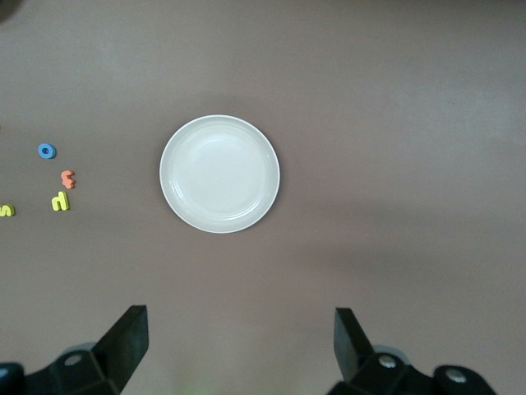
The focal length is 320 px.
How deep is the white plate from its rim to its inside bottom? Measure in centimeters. 1.5
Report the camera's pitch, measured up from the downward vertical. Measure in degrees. 13
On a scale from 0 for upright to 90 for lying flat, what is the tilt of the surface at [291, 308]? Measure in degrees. 90
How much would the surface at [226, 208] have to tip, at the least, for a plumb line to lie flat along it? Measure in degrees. 89
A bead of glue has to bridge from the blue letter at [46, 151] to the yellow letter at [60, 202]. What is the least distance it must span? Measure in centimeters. 5.8
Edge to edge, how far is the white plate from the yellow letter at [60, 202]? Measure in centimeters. 17.6
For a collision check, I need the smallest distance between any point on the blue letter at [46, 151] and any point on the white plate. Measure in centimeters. 18.4
